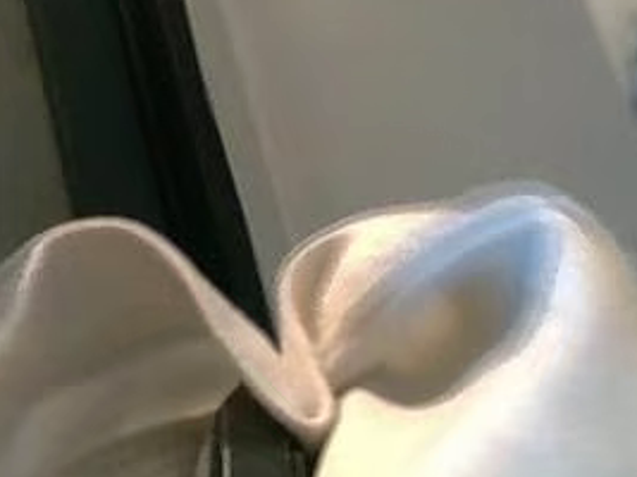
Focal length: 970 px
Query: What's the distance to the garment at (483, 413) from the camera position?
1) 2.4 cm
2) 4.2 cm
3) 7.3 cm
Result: 3
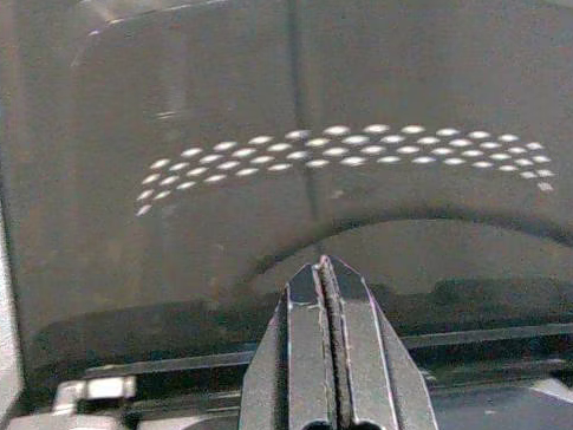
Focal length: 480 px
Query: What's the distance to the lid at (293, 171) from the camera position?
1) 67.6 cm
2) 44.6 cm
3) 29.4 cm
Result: 3
